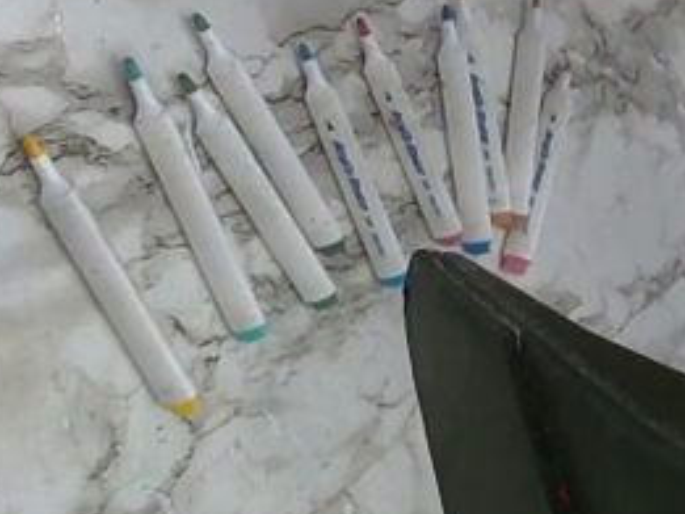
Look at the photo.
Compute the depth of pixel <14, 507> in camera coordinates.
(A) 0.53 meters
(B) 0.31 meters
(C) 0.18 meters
B

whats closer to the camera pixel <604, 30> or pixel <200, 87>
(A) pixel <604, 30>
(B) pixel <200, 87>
B

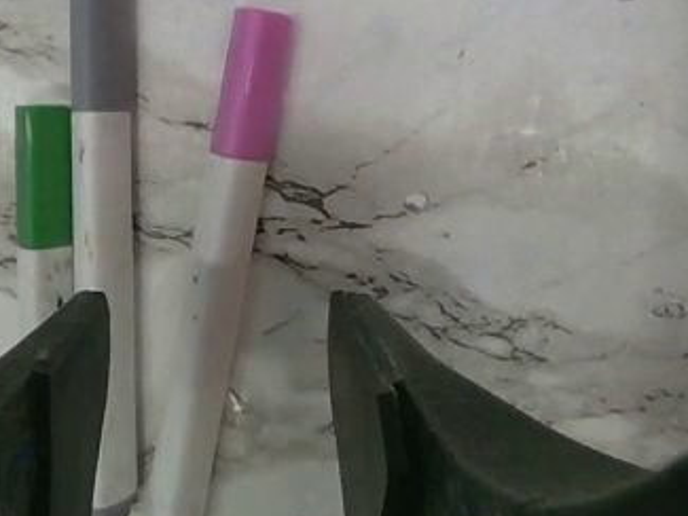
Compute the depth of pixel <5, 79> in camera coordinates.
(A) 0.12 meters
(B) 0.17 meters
B

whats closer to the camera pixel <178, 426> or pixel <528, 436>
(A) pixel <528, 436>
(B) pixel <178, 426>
A

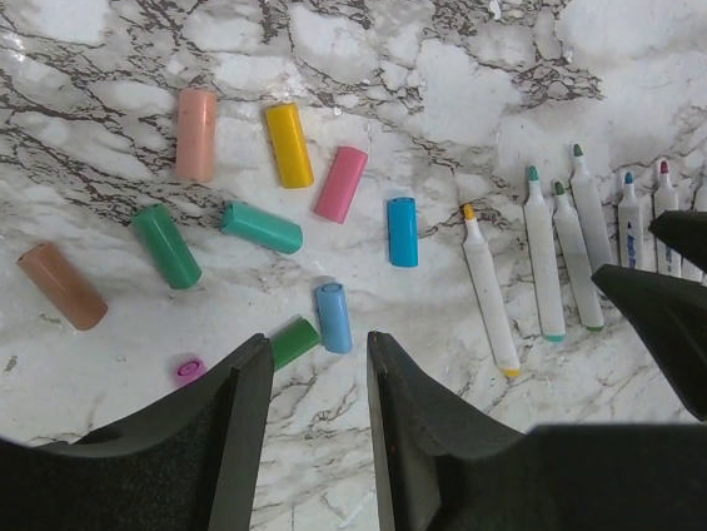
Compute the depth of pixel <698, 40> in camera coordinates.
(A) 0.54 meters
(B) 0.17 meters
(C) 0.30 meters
C

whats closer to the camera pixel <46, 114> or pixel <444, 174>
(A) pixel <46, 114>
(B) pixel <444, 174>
A

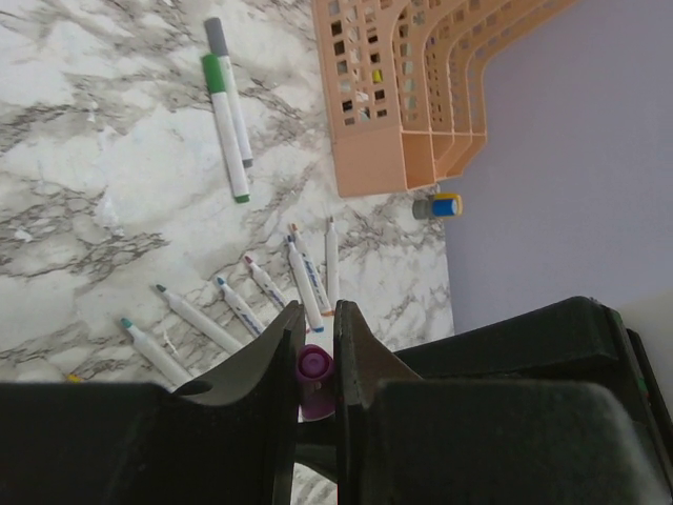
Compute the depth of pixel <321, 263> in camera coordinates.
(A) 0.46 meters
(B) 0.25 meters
A

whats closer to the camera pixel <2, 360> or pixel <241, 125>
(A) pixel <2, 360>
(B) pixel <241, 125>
A

